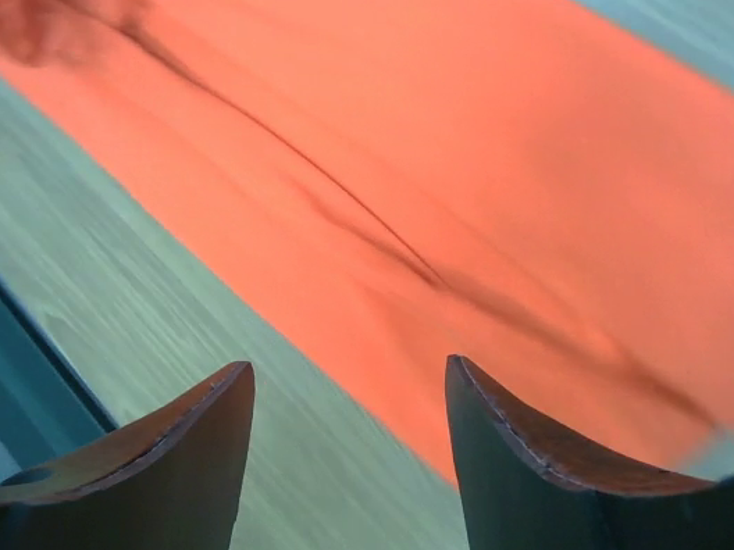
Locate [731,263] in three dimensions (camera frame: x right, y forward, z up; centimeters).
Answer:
(14.5, 21.7, 0.5)

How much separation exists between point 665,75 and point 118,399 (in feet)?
1.321

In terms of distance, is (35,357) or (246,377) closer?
(246,377)

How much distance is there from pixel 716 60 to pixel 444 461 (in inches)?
8.63

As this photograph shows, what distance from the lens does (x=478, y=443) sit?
103 mm

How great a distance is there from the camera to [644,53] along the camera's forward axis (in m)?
0.222

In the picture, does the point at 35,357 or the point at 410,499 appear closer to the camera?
the point at 410,499

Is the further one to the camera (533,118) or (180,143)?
(180,143)

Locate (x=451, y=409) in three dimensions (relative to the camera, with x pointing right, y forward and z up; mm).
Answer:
(21, 138, -34)

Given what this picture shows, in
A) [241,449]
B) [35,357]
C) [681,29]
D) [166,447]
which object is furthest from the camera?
[35,357]

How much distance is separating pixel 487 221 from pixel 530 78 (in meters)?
0.065

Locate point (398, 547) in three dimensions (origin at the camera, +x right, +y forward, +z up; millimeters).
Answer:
(18, 314, -160)

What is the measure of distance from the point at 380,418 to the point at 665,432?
0.465 feet

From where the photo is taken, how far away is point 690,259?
0.733ft

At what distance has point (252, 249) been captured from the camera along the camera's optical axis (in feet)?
1.078

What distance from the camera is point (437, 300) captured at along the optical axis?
0.278m

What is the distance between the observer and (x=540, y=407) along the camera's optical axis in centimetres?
26.1

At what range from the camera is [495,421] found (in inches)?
3.77

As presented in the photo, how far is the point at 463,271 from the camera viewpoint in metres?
0.270

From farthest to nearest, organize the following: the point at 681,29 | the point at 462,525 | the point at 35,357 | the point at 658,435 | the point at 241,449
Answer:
the point at 35,357 → the point at 462,525 → the point at 658,435 → the point at 681,29 → the point at 241,449

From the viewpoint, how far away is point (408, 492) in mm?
305

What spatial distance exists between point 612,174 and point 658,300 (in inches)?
2.24

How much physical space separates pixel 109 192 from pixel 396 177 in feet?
0.718
